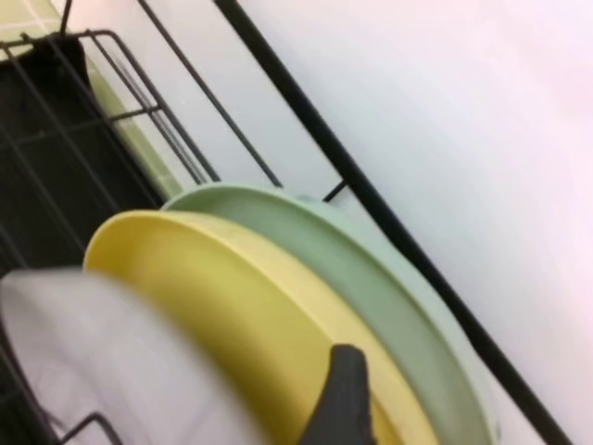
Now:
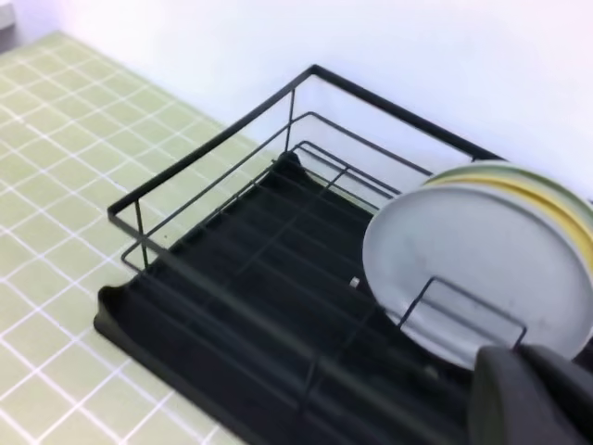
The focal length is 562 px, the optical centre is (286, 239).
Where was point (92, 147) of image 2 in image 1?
out of view
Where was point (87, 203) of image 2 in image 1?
out of view
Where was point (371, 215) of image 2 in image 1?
[150, 198]
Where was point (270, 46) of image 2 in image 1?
out of view
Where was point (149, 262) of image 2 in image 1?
out of view
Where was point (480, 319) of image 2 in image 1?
out of view
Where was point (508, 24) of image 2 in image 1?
out of view
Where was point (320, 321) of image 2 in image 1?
out of view
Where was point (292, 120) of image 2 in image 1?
out of view
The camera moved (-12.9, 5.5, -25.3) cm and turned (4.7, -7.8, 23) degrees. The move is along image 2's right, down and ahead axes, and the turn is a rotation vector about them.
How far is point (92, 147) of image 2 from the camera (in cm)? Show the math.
Same point in image 1: out of view, so can't triangulate
Depth ≈ 61.5 cm
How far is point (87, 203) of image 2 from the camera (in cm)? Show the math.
Same point in image 1: out of view, so can't triangulate
Depth ≈ 56.3 cm
